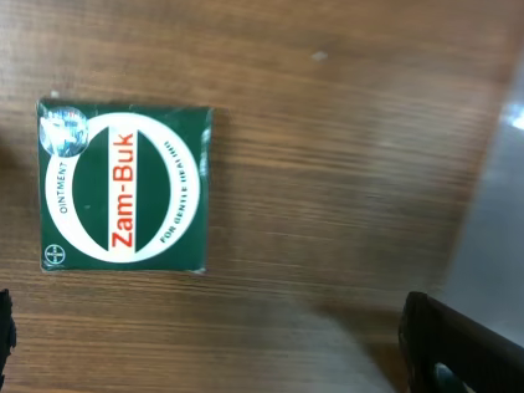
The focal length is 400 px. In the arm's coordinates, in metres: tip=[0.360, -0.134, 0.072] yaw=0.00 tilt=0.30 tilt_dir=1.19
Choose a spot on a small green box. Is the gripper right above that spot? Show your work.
Small green box: at (124, 189)
Where the gripper would land: (189, 230)
Gap right in the picture: about -0.024 m
Gap up in the picture: about 0.016 m
Picture right, in the arm's axes = (cos(yaw), sin(yaw)) = (cos(0.00), sin(0.00)) = (1.000, 0.000)
Picture up, in the arm's axes = (-sin(yaw), cos(yaw)) = (0.000, 1.000)
Move = gap right * picture right + gap up * picture up = -0.024 * (1.000, 0.000) + 0.016 * (0.000, 1.000) = (-0.024, 0.016) m
New position = tip + move = (0.360, -0.134) + (-0.024, 0.016) = (0.336, -0.118) m
Distance to move = sqrt((-0.024)^2 + 0.016^2) = 0.029 m
Lined up (within 0.02 m)? 0.029 >= 0.02, so no
